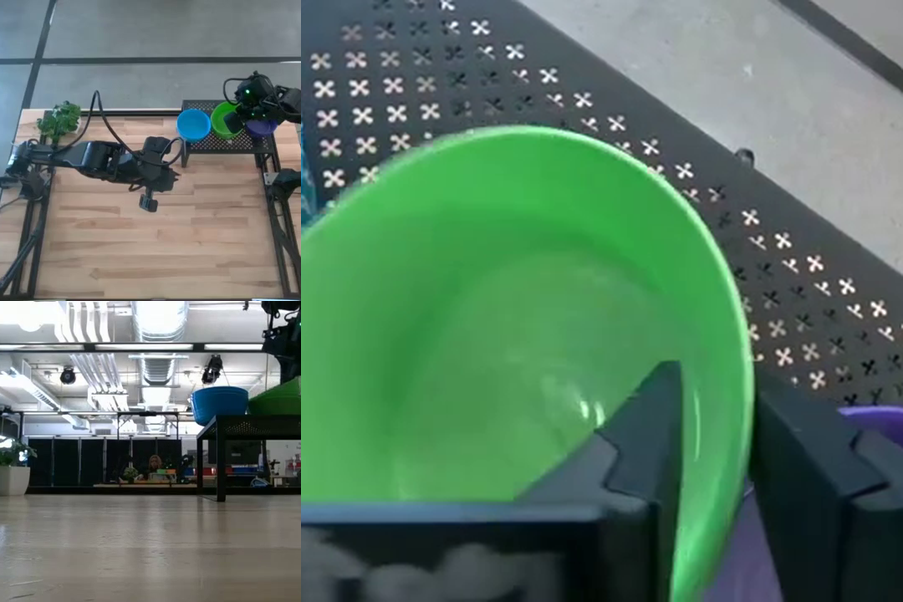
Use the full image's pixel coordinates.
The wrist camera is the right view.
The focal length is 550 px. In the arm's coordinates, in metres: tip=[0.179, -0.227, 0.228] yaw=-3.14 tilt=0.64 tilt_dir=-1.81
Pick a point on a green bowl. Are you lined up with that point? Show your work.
Green bowl: at (473, 335)
Going straight down, the gripper lands at: (723, 391)
Gap right in the image: about -0.056 m
Gap up in the image: about 0.017 m
Image right, in the arm's axes = (cos(yaw), sin(yaw)) = (cos(-3.14), sin(-3.14)) = (-1.000, -0.002)
Image up, in the arm's axes = (-sin(yaw), cos(yaw)) = (0.002, -1.000)
Move = gap right * image right + gap up * image up = -0.056 * (-1.000, -0.002) + 0.017 * (0.002, -1.000) = (0.056, -0.017) m
Target = tip + move = (0.179, -0.227) + (0.056, -0.017) = (0.235, -0.244) m
Length of the move = sqrt(0.056^2 + (-0.017)^2) = 0.059 m
Lined up (within 0.02 m)? 0.059 >= 0.02, so no
